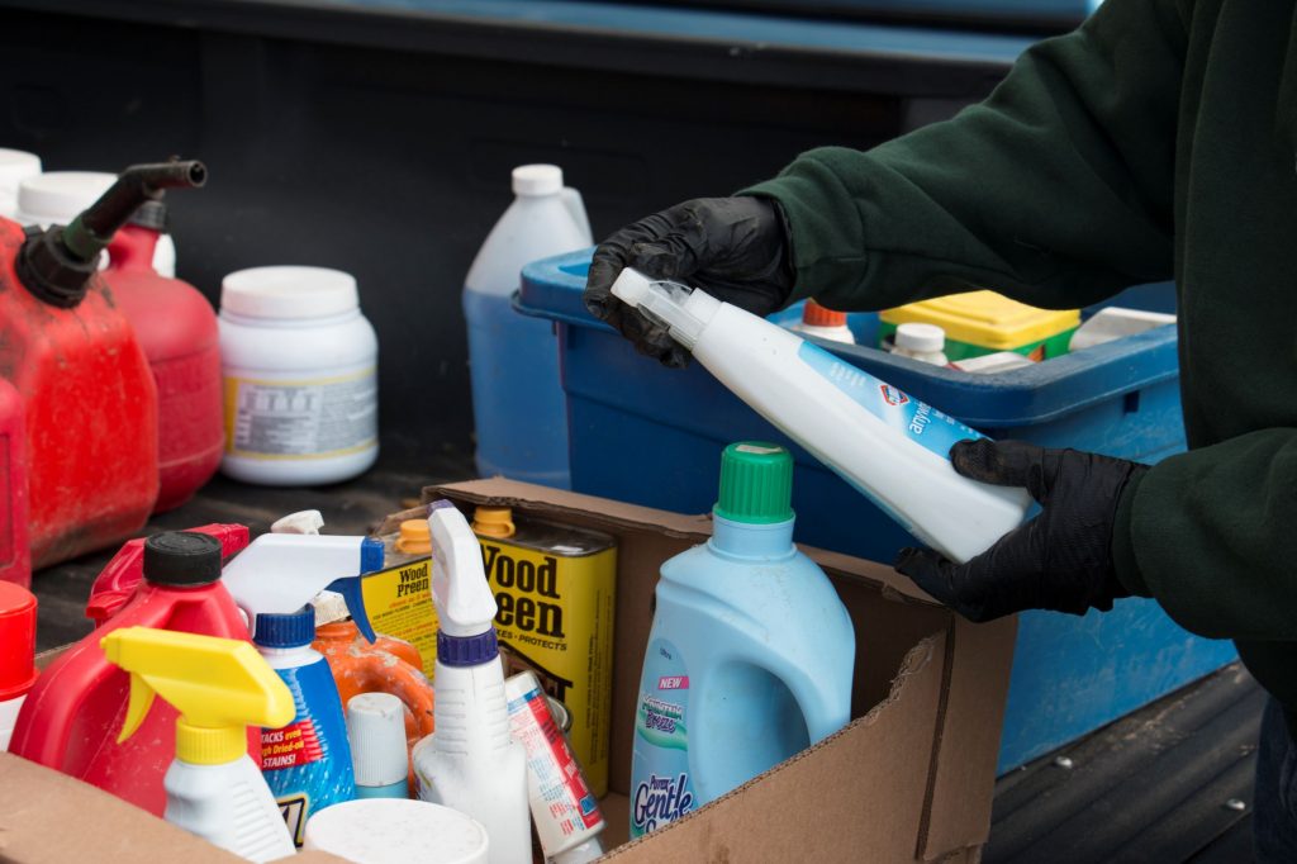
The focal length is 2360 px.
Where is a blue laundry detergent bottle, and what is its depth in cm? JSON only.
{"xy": [736, 649], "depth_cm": 148.2}
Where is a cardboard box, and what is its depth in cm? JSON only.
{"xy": [841, 774], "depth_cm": 140.4}
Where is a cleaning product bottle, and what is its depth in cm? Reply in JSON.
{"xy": [839, 416], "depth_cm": 149.9}
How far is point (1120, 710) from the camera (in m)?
1.97
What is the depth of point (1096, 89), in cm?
166.1
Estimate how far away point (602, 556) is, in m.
1.69
